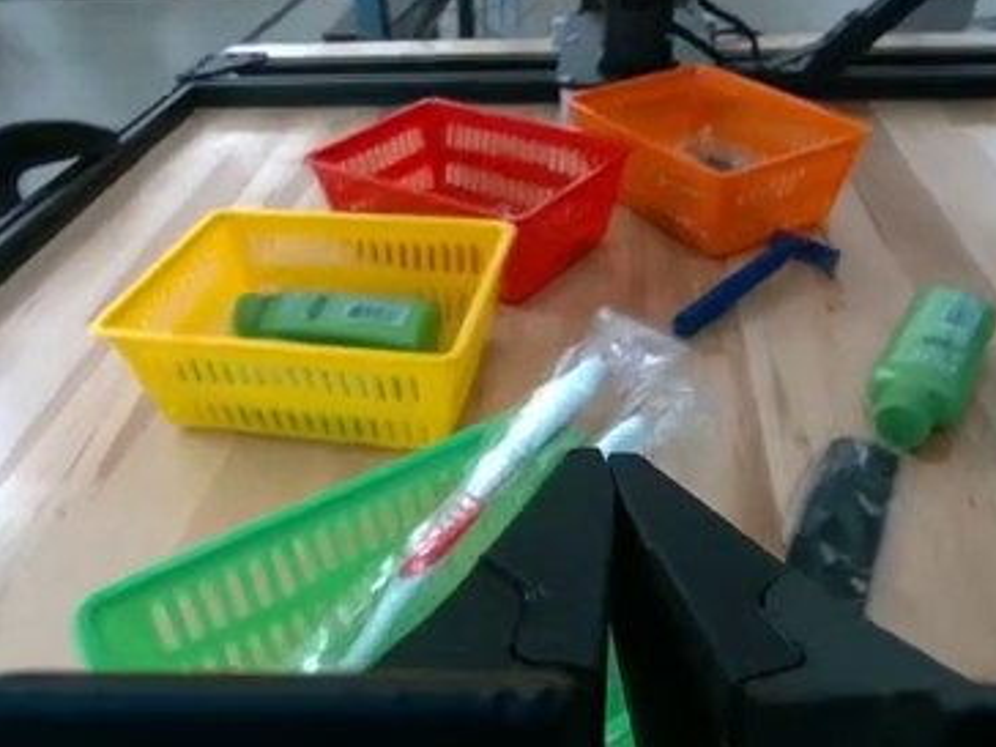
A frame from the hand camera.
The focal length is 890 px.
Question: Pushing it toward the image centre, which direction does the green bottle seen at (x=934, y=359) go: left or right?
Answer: left

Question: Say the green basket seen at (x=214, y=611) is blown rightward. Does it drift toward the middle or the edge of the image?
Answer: the middle

